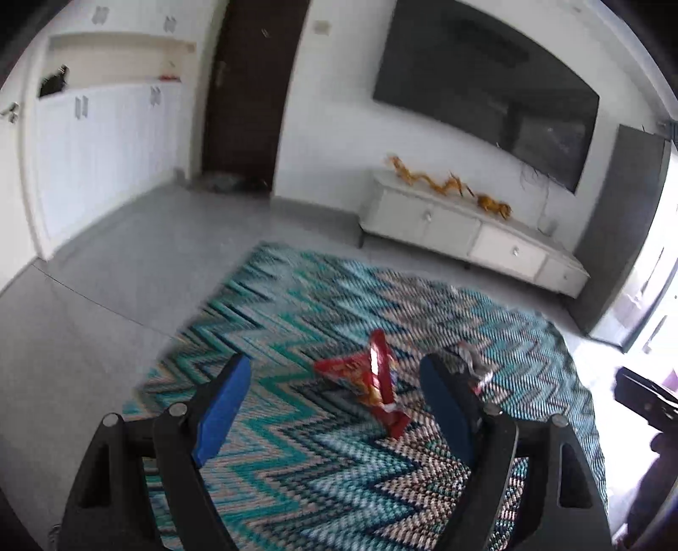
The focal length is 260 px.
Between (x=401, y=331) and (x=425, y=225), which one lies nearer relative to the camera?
(x=401, y=331)

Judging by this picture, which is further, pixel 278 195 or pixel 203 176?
pixel 203 176

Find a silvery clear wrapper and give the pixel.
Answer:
(470,360)

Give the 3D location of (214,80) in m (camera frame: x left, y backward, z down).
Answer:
(1.082, -1.591, -1.832)

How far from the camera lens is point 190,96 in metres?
1.514

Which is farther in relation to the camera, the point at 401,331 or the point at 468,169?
the point at 468,169

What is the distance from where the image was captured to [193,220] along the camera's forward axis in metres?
1.368

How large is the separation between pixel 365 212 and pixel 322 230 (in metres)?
0.288

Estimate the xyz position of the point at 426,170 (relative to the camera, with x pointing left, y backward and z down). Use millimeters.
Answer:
(-540, -1376, -685)

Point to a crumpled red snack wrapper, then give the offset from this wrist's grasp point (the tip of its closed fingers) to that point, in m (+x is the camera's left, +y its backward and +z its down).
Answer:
(373, 377), offset (-0.029, -0.057, 0.035)

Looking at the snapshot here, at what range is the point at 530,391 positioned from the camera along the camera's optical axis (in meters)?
0.249

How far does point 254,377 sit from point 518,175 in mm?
1847

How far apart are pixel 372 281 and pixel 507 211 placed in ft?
4.743

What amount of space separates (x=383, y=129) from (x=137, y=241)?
1524 millimetres

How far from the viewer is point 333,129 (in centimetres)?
131.8

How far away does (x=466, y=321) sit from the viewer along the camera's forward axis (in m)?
0.340

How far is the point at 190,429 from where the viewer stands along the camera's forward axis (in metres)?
0.062

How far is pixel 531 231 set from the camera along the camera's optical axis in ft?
4.472

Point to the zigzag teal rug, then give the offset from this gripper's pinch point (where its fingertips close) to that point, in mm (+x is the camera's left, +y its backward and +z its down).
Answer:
(296, 466), offset (29, -30, 102)

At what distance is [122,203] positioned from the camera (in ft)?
4.505
